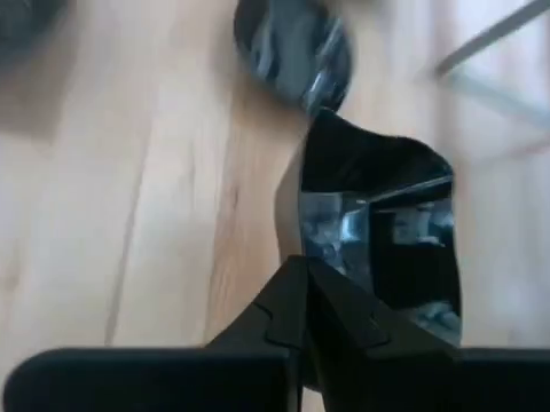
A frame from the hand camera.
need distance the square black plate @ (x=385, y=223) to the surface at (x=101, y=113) 15.4 centimetres
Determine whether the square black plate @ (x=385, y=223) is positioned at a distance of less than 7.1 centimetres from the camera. No
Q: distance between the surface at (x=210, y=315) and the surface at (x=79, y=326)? 6.3 centimetres
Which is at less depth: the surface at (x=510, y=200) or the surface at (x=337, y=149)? The surface at (x=337, y=149)
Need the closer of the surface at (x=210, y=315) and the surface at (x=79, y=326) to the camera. The surface at (x=79, y=326)
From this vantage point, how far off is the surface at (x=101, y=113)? 19.4 centimetres
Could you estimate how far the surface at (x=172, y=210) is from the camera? 20.0 centimetres
